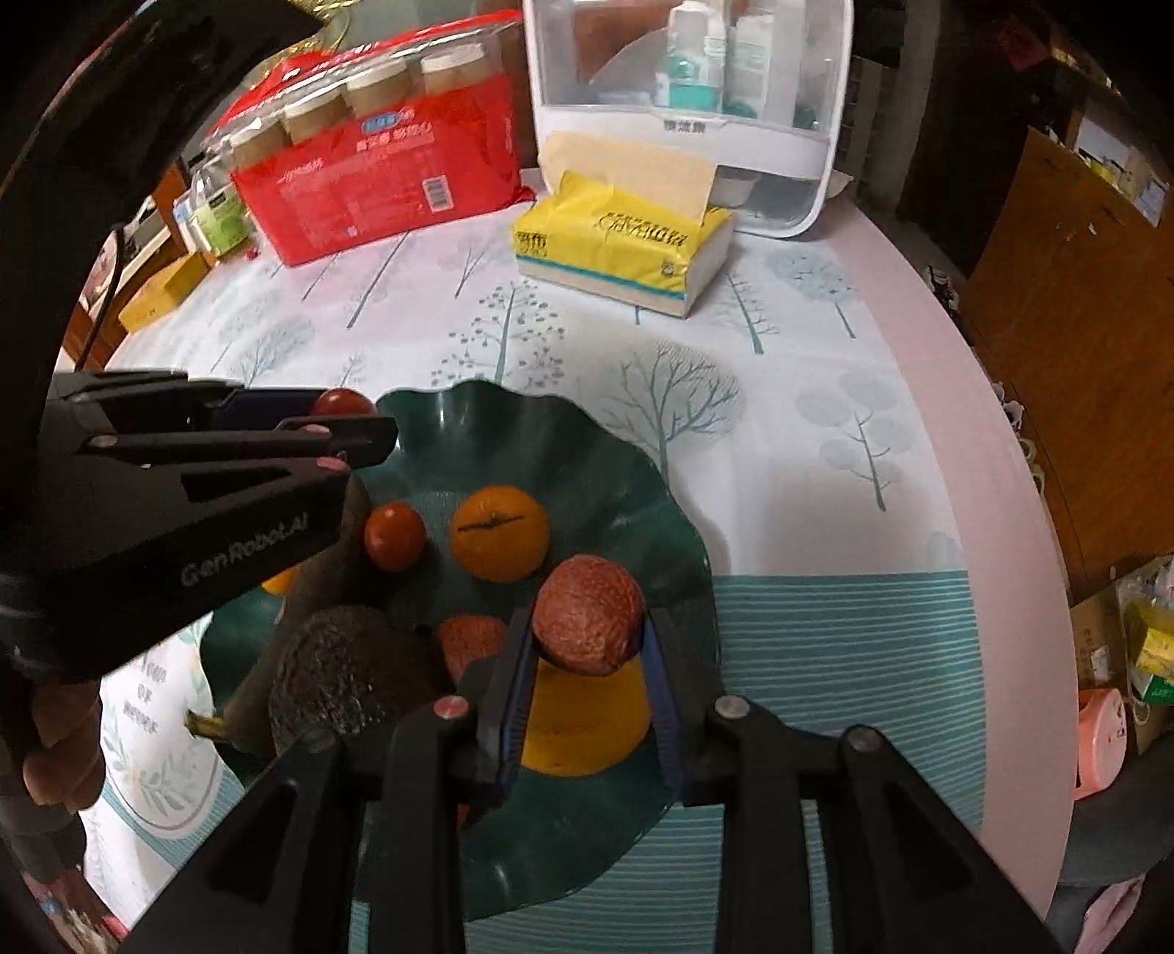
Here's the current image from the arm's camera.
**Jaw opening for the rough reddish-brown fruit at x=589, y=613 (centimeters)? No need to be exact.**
3

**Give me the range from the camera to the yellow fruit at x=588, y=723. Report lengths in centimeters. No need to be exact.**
12

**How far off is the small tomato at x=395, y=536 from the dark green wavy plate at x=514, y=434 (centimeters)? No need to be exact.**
7

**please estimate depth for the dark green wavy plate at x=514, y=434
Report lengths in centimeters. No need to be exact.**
21

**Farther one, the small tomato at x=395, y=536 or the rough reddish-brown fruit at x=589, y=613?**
small tomato

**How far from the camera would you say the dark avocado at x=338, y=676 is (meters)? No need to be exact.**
0.11

